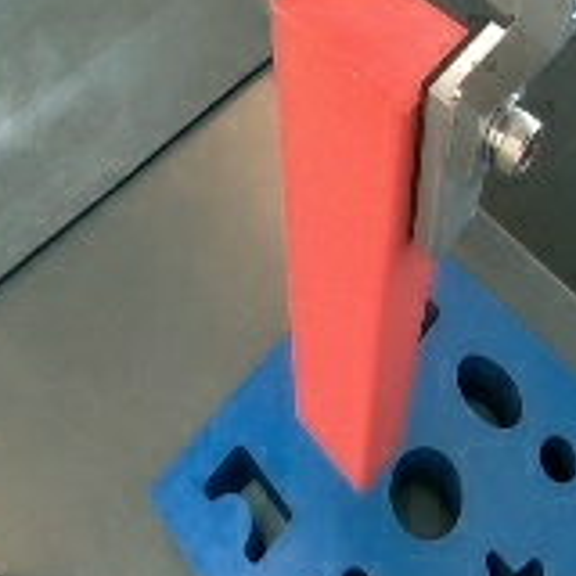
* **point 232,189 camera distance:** 512 millimetres.
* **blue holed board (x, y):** 437,552
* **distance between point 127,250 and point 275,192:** 132 millimetres.
